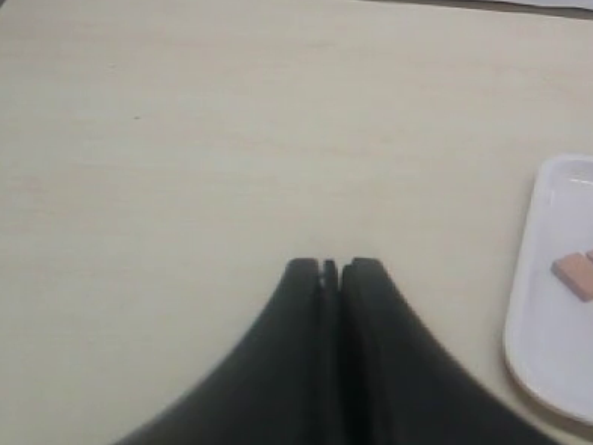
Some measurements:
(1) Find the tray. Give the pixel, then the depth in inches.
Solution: (537, 326), 14 inches
